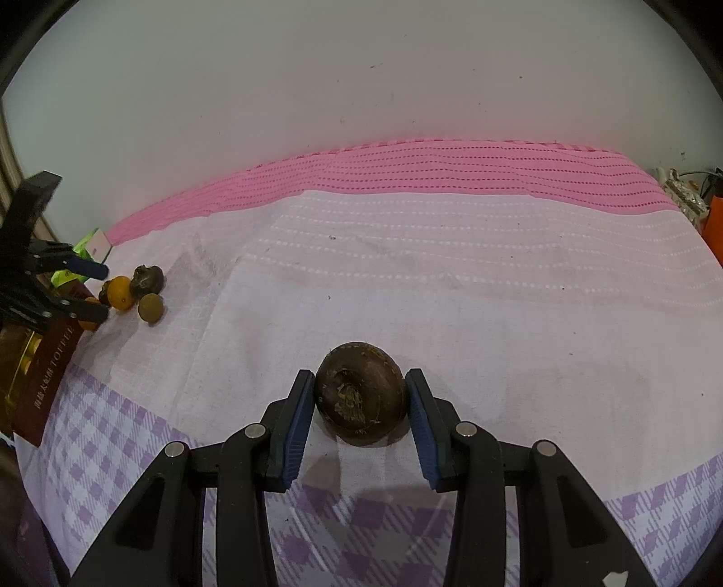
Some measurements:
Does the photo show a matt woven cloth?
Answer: yes
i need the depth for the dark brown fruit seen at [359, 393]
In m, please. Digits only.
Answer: 0.101
